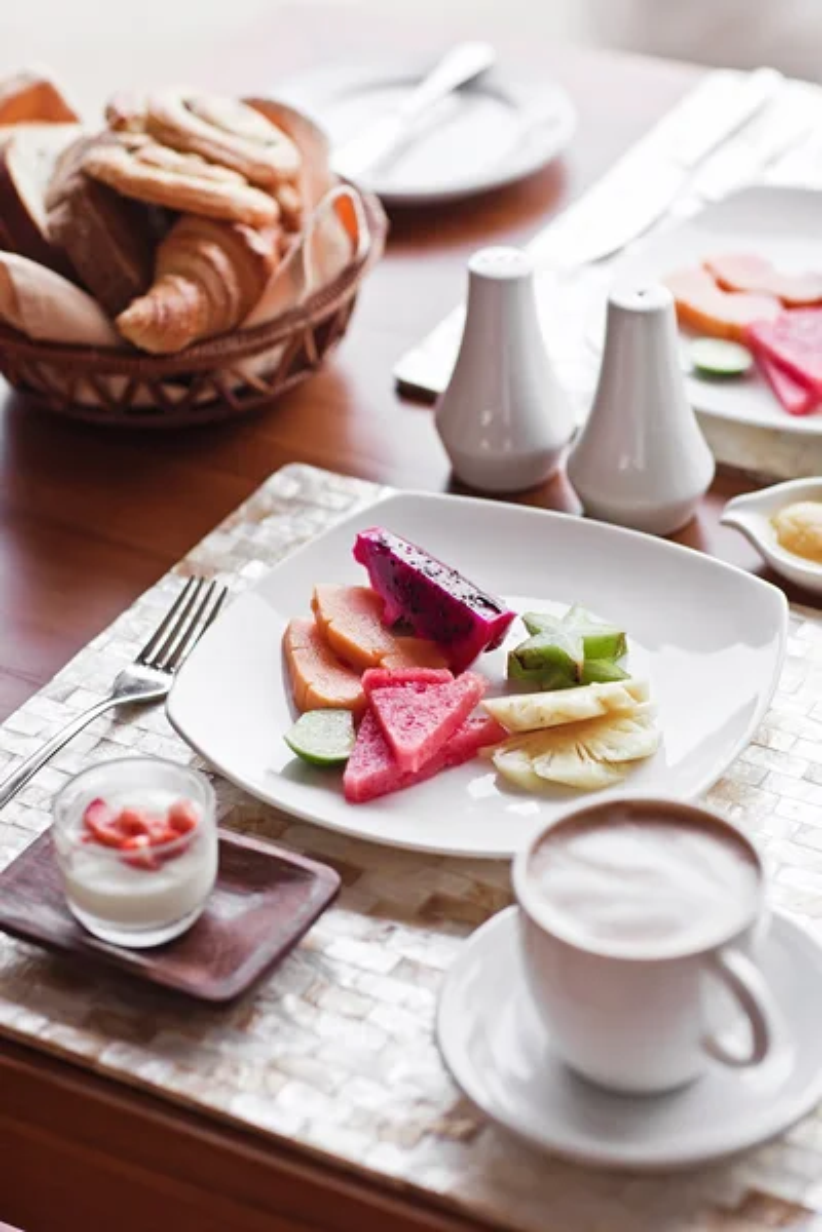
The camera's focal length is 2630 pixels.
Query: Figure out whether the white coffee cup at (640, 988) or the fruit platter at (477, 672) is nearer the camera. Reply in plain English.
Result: Between the fruit platter at (477, 672) and the white coffee cup at (640, 988), the one closer to the camera is the white coffee cup.
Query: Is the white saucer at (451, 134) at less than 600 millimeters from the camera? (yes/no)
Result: No.
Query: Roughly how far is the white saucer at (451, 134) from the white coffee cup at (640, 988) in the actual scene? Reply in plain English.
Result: The real-world distance between the white saucer at (451, 134) and the white coffee cup at (640, 988) is approximately 773 millimeters.
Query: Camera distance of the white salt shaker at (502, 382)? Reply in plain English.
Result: The distance from the camera to the white salt shaker at (502, 382) comes out to 1129 millimeters.
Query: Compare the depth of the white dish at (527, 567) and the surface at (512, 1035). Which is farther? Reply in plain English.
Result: Between the white dish at (527, 567) and the surface at (512, 1035), the more distant from the lens is the white dish at (527, 567).
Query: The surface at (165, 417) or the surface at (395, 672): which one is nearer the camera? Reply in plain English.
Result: Looking at the surface at (165, 417) and the surface at (395, 672), the camera sits closer to the surface at (395, 672).
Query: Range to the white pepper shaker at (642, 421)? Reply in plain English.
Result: The camera sees the white pepper shaker at (642, 421) at a depth of 1096 millimeters.
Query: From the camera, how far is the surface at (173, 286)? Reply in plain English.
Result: Seen from the camera, the surface at (173, 286) lies at a depth of 1144 millimeters.
